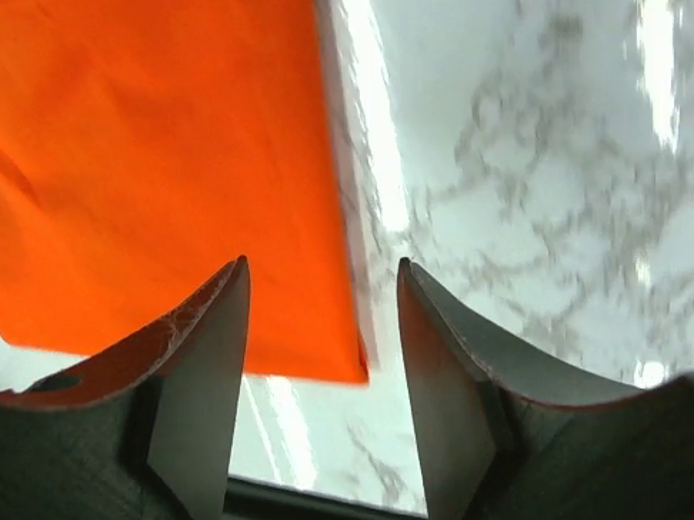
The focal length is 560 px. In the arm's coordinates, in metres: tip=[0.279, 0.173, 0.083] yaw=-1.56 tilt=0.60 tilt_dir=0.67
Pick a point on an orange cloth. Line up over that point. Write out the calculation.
Orange cloth: at (104, 109)
Going straight down, the gripper lands at: (395, 182)
Error right in the picture ≈ -0.114 m
Error up in the picture ≈ 0.022 m
Picture right, in the arm's axes = (cos(yaw), sin(yaw)) = (cos(-1.56), sin(-1.56)) = (0.011, -1.000)
Picture up, in the arm's axes = (-sin(yaw), cos(yaw)) = (1.000, 0.011)
Move = error right × picture right + error up × picture up = -0.114 × (0.011, -1.000) + 0.022 × (1.000, 0.011) = (0.021, 0.114) m
Goal = tip + move = (0.279, 0.173) + (0.021, 0.114) = (0.300, 0.287) m
Distance to move = √(0.021² + 0.114²) = 0.116 m
Lined up to begin with (within 0.02 m)? 0.116 ≥ 0.02, so no
